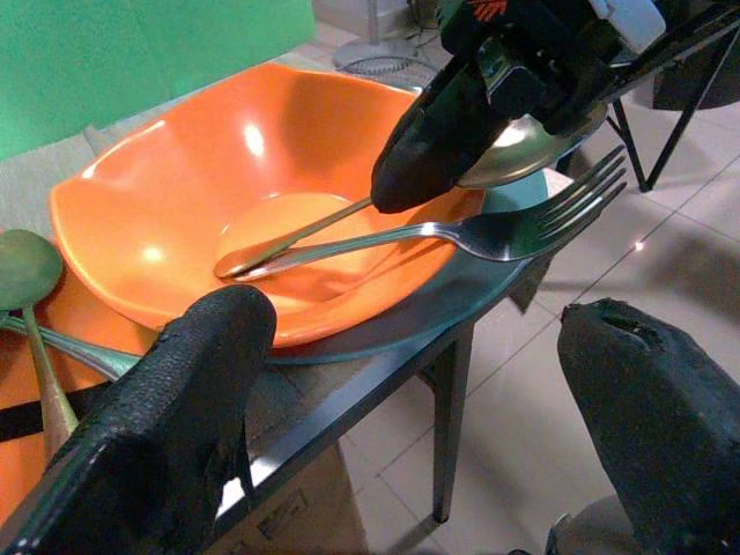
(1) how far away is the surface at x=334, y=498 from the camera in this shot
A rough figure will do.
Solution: 52 cm
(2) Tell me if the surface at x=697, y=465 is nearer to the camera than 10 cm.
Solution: yep
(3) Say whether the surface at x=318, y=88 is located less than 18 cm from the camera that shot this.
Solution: nope
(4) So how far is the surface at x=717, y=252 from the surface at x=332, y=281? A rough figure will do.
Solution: 114 cm
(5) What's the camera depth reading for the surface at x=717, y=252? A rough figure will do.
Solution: 105 cm
